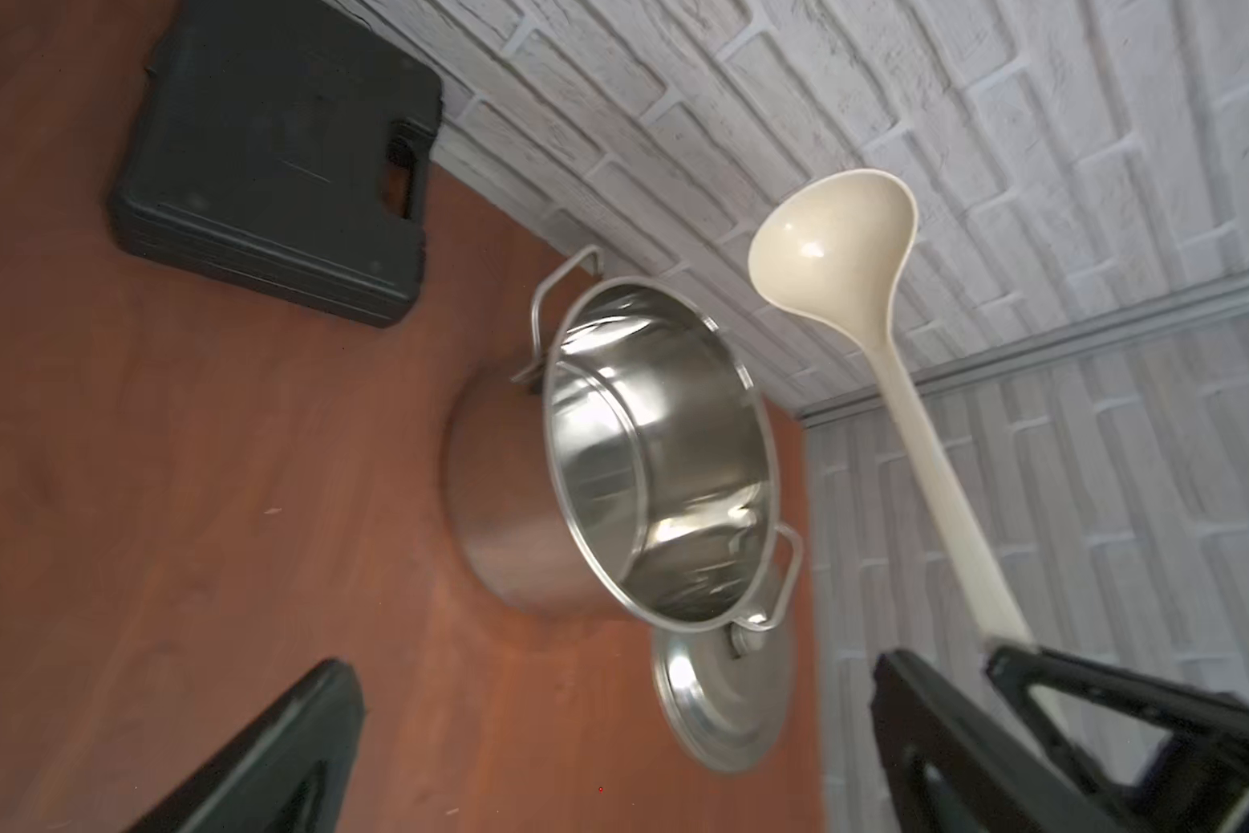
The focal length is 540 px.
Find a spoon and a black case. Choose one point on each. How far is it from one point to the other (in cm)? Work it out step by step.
Spoon: pixel (837, 236), depth ≈ 40.6 cm
Black case: pixel (286, 105), depth ≈ 39.0 cm
Difference in the image plane ≈ 41.3 cm
Depth difference = 40.6 - 39.0 = 1.6 cm
Straight-line distance = √(difference in the image plane² + depth difference²) = √(41.3² + 1.6²) = 41.3 cm
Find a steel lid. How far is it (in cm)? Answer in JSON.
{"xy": [724, 670], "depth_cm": 61.4}
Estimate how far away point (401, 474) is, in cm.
43.8
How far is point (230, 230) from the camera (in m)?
0.347
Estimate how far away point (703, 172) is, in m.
0.580
